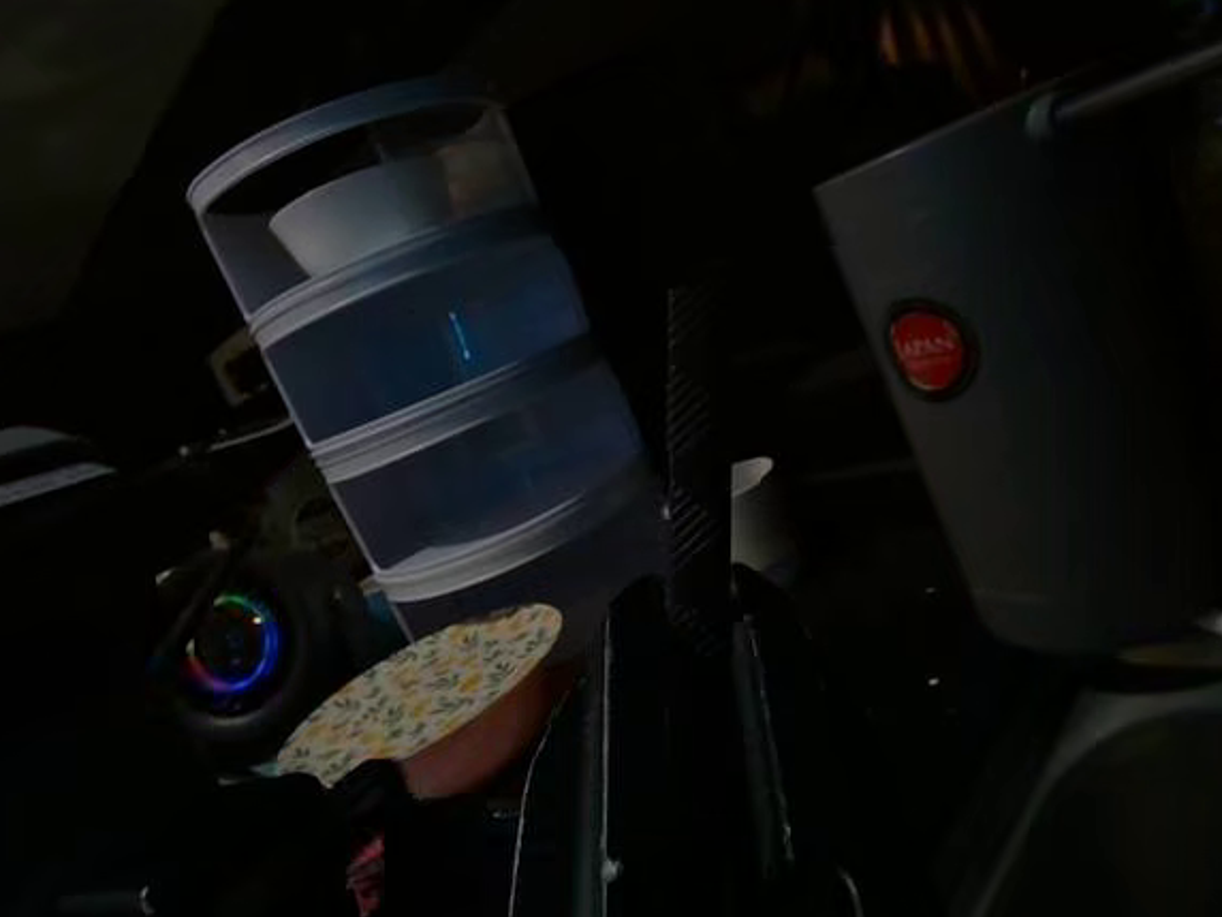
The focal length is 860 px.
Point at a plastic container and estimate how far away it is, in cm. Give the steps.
Pixel: (432, 291)
Opposite edges: (276, 378), (563, 261)
Size in pixels = sqrt((563 - 276)**2 + (378 - 261)**2) = 310 px
Real size ~ 22.0 cm
Distance = focal length * real size / size in pixels = 860 * 22.0 / 310 = 61.0 cm
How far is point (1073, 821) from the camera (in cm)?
35.6
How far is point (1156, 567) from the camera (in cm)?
35.9
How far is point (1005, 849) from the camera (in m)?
0.34
